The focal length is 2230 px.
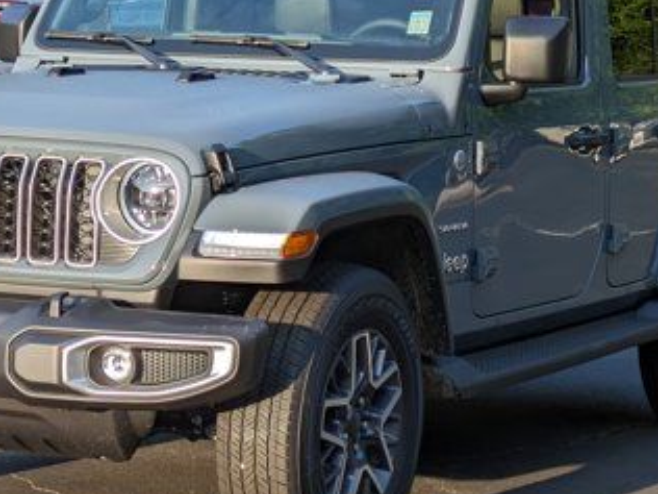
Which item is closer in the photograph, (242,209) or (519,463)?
(242,209)

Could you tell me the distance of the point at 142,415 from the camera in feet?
18.5

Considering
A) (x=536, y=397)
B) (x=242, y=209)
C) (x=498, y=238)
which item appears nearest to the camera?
(x=242, y=209)

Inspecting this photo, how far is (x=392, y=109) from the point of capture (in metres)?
6.36

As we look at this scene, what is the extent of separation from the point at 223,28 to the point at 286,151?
3.70 ft

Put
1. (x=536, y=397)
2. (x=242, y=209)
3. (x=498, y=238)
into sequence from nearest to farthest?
(x=242, y=209) → (x=498, y=238) → (x=536, y=397)

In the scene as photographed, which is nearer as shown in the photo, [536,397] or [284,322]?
[284,322]

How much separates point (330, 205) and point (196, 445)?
2.37 m

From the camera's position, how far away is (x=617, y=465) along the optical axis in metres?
7.58

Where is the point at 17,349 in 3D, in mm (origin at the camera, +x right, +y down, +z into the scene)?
(-767, 252, 5469)

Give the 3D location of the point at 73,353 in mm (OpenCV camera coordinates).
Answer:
(-623, 260, 5431)

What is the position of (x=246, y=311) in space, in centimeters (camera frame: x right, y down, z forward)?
(-21, 17, 576)

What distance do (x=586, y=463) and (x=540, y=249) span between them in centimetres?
92

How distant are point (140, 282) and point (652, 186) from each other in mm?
2798

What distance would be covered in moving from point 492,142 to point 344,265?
1.06 metres

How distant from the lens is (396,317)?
6.01m

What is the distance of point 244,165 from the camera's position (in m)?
5.75

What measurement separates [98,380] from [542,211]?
2126 mm

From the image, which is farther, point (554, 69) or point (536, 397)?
point (536, 397)

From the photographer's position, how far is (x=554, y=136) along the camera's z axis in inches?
283

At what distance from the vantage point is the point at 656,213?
795 centimetres

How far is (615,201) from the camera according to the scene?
24.9ft

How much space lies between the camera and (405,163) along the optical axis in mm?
6363
